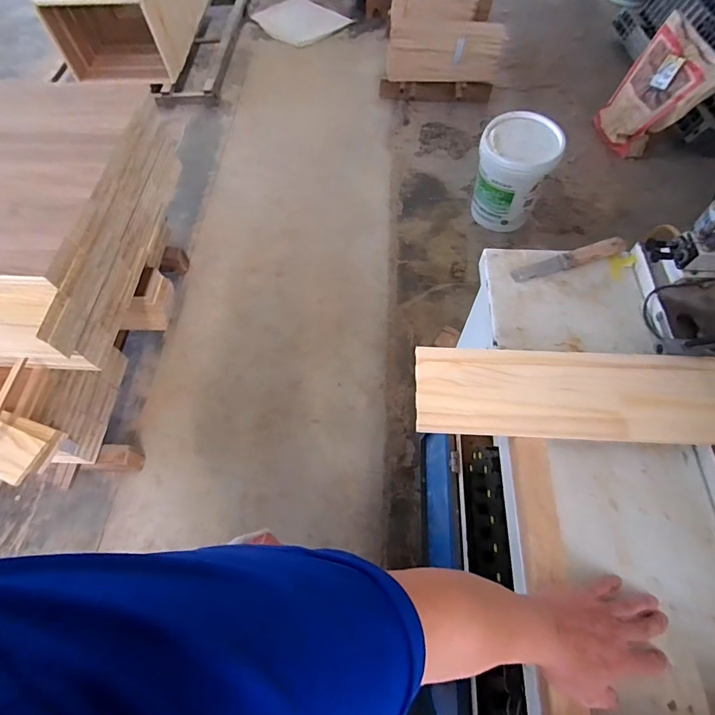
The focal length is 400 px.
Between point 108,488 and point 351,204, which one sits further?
point 351,204

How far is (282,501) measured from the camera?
1.325 metres

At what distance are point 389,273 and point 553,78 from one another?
160.3 cm

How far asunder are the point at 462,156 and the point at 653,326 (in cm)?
167.4

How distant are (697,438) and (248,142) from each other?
2.247m

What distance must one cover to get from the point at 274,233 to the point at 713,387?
1.677 m

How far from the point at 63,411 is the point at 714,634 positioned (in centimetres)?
137.0

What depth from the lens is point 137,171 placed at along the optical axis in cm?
116.1

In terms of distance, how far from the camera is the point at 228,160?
2038 mm

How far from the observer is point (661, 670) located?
42.9 centimetres

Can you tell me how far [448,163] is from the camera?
196.2 centimetres

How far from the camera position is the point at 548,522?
0.474m

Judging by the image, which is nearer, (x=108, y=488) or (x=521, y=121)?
(x=108, y=488)

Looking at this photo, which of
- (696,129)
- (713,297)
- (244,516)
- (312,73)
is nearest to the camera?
(713,297)

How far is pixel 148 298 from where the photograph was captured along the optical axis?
4.260 ft

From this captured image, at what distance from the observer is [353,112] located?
2.177 m

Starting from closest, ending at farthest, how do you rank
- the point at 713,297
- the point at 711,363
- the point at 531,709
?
the point at 531,709, the point at 711,363, the point at 713,297

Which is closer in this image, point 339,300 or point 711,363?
point 711,363

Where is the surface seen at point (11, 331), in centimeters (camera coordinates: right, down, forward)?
(-81.1, -6.0, 94.5)

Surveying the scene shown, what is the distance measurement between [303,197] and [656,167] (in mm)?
1754

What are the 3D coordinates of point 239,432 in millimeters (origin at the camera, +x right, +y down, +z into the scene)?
(-416, 265, 1423)

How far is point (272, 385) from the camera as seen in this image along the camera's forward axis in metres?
1.506

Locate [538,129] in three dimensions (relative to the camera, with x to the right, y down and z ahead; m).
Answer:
(0.676, -0.851, 1.515)
